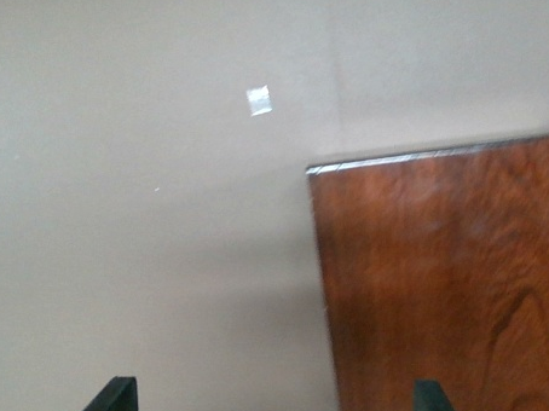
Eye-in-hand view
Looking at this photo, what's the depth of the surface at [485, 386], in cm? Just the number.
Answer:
35.9
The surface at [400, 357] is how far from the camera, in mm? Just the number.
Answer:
364
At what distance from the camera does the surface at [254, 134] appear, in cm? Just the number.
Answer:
56.2
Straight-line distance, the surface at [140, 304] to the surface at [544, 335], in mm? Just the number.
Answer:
463
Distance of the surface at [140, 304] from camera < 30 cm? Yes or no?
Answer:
no
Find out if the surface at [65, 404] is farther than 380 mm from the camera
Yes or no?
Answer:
yes
